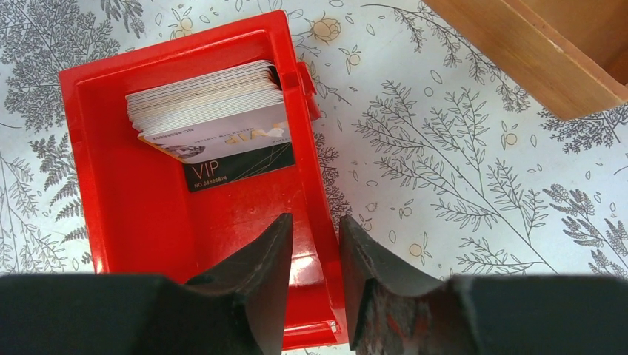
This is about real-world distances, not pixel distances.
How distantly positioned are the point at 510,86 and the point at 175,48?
8.09 inches

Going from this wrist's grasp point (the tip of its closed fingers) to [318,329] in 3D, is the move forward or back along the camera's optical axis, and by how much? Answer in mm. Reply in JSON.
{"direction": "forward", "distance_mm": 32}

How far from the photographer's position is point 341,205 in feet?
0.729

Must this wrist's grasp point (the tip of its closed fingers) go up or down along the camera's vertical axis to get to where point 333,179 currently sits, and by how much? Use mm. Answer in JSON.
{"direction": "up", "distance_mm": 20}

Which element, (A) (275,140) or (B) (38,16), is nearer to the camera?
(A) (275,140)

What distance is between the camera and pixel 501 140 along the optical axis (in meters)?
0.211

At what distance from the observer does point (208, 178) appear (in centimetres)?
22.9

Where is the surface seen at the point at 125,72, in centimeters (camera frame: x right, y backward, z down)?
(-9.7, -16.1, -5.5)

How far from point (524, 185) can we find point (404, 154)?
8.0 cm

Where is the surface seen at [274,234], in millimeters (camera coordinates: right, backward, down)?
(-15, -112, 19)

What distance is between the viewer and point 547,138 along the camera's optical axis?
20.8cm

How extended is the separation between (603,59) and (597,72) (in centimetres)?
6.1

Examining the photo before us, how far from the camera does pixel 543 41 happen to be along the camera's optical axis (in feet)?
0.544

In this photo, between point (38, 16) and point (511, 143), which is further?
point (38, 16)

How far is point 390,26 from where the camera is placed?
22.0 cm

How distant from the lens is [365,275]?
7.7 cm

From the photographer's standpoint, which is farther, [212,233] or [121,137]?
[212,233]

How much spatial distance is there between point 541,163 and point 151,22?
0.295 meters

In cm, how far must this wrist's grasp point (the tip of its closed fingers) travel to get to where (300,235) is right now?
7.7

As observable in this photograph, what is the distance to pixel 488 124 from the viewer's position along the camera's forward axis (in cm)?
21.2

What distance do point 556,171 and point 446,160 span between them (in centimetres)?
7.1

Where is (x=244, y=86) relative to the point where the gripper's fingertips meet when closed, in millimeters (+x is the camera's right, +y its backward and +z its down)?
(-38, -22, -69)

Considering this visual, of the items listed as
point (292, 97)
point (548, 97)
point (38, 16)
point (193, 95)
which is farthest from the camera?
point (38, 16)

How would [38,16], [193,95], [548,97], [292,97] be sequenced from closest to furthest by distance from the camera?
[292,97], [193,95], [548,97], [38,16]

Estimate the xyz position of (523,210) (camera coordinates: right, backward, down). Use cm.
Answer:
(13.6, -20.9, 1.9)

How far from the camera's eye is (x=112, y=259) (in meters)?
0.158

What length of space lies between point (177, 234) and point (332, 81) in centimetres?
14.8
